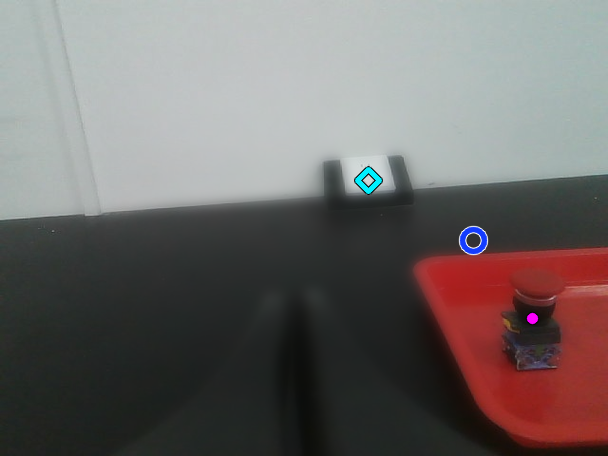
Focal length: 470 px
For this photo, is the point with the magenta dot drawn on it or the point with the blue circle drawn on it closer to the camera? The point with the magenta dot drawn on it.
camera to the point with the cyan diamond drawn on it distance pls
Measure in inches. 32.4 in.
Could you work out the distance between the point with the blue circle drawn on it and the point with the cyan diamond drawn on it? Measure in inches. 9.0 in.
